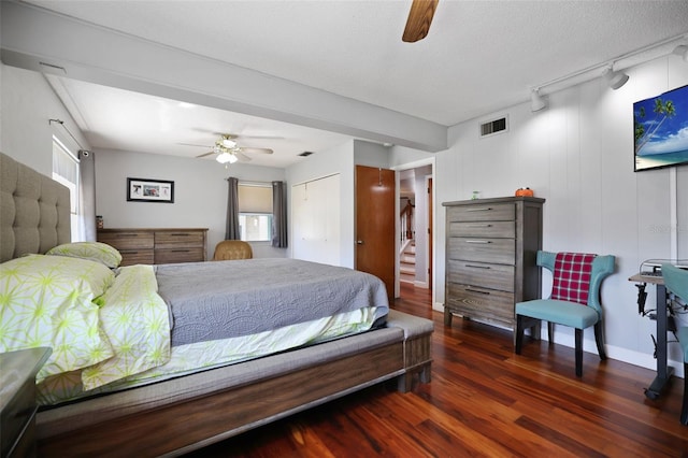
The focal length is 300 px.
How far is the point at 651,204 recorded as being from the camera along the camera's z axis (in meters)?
2.43

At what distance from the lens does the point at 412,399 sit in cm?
204

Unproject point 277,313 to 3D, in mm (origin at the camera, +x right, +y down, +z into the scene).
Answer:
(-369, 471, 1694)

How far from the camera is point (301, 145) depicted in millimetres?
4719

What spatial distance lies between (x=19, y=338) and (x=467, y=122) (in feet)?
13.7

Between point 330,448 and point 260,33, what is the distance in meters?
2.57

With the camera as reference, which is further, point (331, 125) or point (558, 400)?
point (331, 125)

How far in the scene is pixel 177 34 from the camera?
2057mm

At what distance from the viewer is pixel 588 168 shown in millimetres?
2785

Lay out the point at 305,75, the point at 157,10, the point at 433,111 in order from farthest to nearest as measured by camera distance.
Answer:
1. the point at 433,111
2. the point at 305,75
3. the point at 157,10

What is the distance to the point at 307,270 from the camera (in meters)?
2.49

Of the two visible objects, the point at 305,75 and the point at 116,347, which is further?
the point at 305,75

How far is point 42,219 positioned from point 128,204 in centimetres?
319

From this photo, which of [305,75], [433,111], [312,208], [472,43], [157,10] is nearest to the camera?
[157,10]

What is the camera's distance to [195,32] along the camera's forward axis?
204cm

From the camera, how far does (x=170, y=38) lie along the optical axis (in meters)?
2.09

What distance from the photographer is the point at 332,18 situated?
75.9 inches

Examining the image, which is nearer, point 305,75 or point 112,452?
point 112,452

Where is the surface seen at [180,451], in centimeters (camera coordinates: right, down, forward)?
(-73, 100, 136)

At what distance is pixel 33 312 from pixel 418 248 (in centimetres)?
551

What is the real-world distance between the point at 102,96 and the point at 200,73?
144cm

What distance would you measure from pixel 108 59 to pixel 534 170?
376cm

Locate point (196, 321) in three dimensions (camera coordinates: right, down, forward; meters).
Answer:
(-0.72, 0.45, 1.48)
